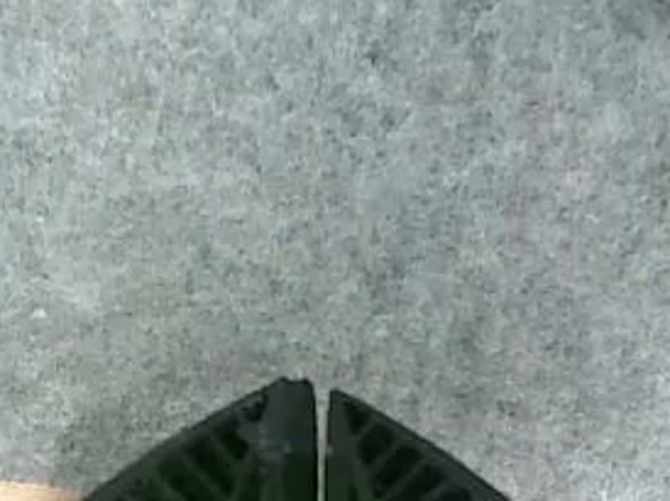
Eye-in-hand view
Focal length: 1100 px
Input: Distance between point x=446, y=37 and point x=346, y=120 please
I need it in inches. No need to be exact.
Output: roughly 1 inch
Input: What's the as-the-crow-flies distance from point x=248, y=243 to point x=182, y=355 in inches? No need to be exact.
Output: roughly 1 inch
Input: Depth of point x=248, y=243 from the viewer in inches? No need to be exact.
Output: roughly 9 inches
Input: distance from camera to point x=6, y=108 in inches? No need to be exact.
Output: roughly 8 inches
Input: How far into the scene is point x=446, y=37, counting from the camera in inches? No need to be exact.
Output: roughly 8 inches
